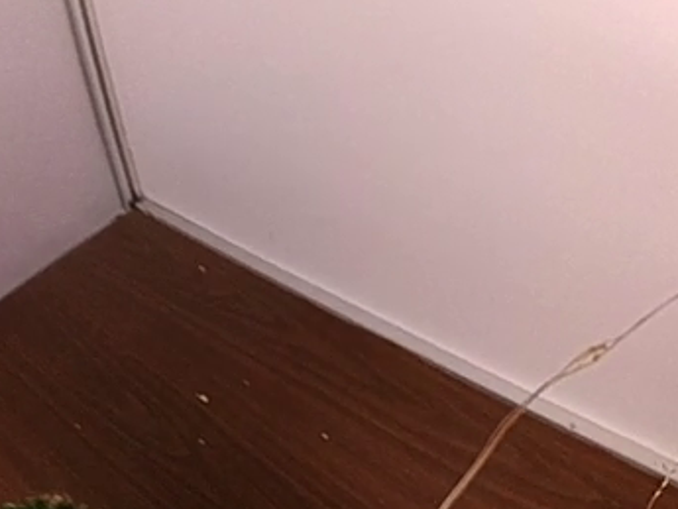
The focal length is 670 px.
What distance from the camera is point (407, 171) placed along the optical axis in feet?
2.032

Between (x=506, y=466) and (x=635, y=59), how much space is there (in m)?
0.375

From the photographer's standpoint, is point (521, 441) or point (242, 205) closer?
point (521, 441)

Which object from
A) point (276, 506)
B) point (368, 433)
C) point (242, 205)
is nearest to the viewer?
point (276, 506)

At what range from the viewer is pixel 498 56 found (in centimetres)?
49.1

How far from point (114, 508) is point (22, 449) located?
14.1cm

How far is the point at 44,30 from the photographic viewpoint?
2.655 ft

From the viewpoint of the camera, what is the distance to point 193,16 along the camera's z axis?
70.6 centimetres

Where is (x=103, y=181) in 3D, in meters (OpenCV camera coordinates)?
(-0.364, -0.113, 0.984)

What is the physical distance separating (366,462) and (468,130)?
315 mm

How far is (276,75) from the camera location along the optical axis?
670mm

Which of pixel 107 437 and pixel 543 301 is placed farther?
pixel 107 437

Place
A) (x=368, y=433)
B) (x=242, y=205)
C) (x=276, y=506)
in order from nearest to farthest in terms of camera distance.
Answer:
(x=276, y=506) → (x=368, y=433) → (x=242, y=205)

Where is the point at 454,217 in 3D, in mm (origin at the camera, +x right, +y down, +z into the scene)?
(107, -35, 609)

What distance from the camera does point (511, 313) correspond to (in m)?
0.623

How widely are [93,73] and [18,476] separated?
556 millimetres

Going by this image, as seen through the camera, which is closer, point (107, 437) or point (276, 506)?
point (276, 506)

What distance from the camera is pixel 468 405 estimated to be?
64.5cm

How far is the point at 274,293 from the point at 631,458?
446 mm

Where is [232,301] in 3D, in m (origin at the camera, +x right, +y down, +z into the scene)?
(-0.127, 0.056, 0.792)

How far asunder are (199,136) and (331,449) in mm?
424

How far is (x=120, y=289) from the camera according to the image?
825mm

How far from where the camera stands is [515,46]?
47.6cm
